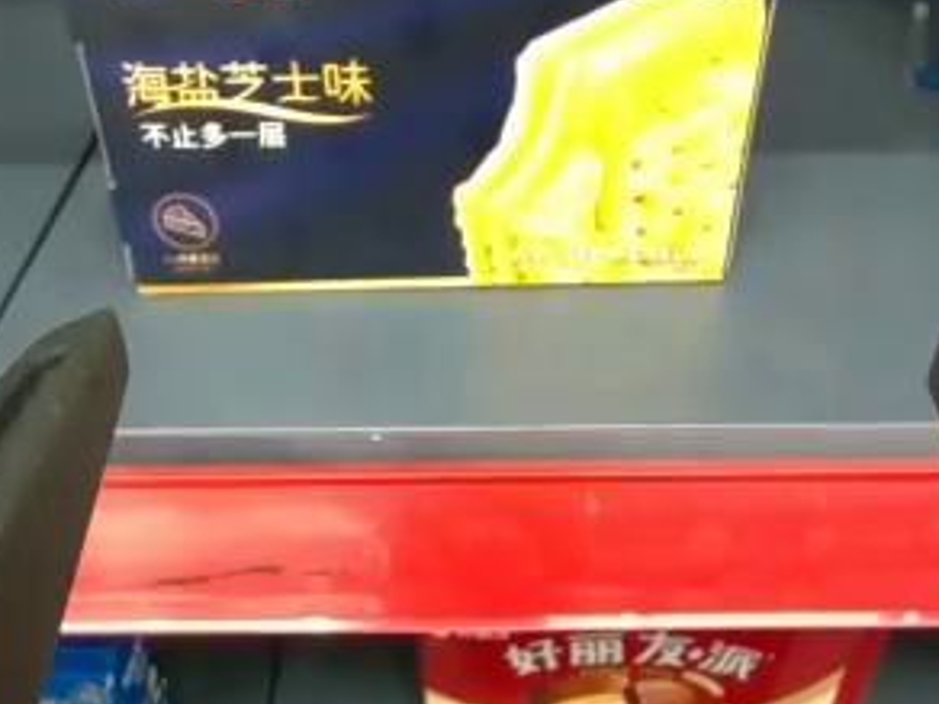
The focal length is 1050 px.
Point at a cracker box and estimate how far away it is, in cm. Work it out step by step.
Position in the image: (654, 683)
Edges: (426, 686), (866, 686)
Size in pixels = 866 - 426 = 440 px
Actual size: about 25.4 cm
Distance = focal length * actual size / size in pixels = 1050 * 25.4 / 440 = 60.6 cm
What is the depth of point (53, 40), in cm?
42.7
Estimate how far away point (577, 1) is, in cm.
25.5
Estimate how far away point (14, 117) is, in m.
0.373
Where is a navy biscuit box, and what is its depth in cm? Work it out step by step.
Position in the image: (419, 40)
Edges: (84, 71), (763, 58)
Size in pixels = sqrt((763 - 84)^2 + (71 - 58)^2) = 679 px
Actual size: about 17.0 cm
Distance = focal length * actual size / size in pixels = 1050 * 17.0 / 679 = 26.3 cm
